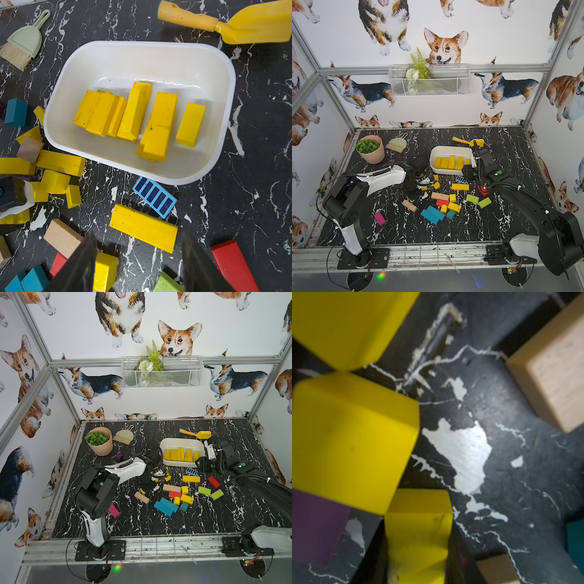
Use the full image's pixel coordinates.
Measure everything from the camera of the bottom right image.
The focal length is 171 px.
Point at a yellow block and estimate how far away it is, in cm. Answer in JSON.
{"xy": [417, 537], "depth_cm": 7.5}
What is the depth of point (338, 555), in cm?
10.5
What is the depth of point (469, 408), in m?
0.070
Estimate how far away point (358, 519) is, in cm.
9.3
